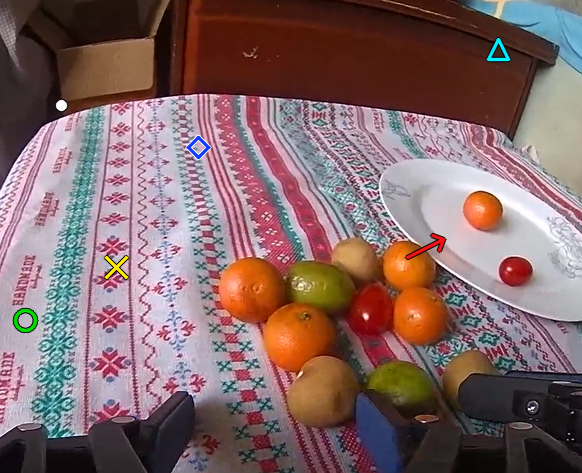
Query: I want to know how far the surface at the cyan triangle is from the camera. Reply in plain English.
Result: Depth: 46.0 centimetres.
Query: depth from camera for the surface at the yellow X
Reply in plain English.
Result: About 22.4 centimetres from the camera.
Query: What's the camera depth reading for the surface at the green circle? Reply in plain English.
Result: Roughly 17.9 centimetres from the viewpoint.
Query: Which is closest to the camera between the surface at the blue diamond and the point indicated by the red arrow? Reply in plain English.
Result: The point indicated by the red arrow is closer.
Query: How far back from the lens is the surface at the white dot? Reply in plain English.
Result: I'd say 50.4 centimetres.
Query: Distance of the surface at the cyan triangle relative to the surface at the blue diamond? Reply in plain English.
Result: 38.7 centimetres or so.
